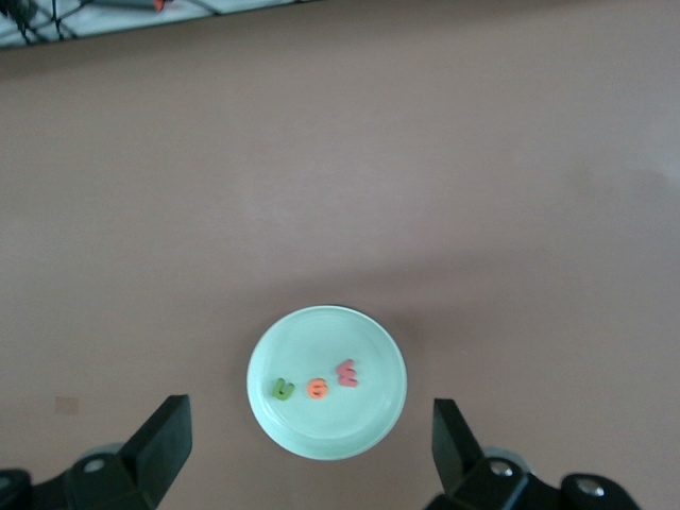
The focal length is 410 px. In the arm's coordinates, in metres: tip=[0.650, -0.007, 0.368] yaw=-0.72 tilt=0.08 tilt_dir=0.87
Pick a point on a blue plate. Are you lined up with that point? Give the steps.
Blue plate: pixel (326, 371)
Going straight down, the gripper lands at: (332, 293)
Offset right in the picture ~ -0.009 m
Offset up in the picture ~ -0.101 m
Picture right, in the arm's axes = (cos(yaw), sin(yaw)) = (cos(-0.72), sin(-0.72)) = (0.752, -0.659)
Picture up, in the arm's axes = (-sin(yaw), cos(yaw)) = (0.659, 0.752)
Move = offset right * picture right + offset up * picture up = -0.009 * (0.752, -0.659) + (-0.101) * (0.659, 0.752) = (-0.073, -0.070) m
Goal = tip + move = (0.650, -0.007) + (-0.073, -0.070) = (0.577, -0.077) m
Distance to move = sqrt((-0.073)**2 + (-0.070)**2) = 0.101 m
Lined up (within 0.02 m)? 0.101 >= 0.02, so no
